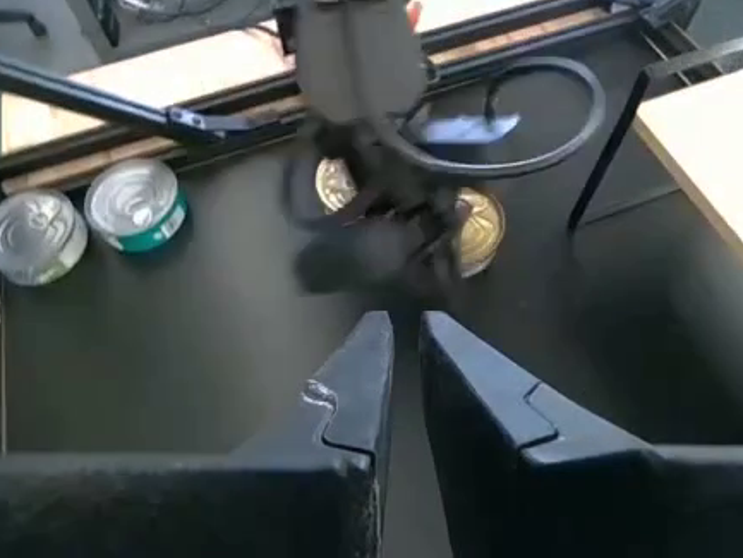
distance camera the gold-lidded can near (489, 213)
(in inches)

Roughly 18 inches.

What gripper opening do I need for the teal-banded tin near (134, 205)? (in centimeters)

8 centimeters or so.

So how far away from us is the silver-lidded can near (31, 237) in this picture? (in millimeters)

I'd estimate 499 millimeters.

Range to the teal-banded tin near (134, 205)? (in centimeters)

Approximately 51 centimeters.

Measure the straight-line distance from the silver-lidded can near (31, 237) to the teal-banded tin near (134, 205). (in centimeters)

That's roughly 9 centimeters.

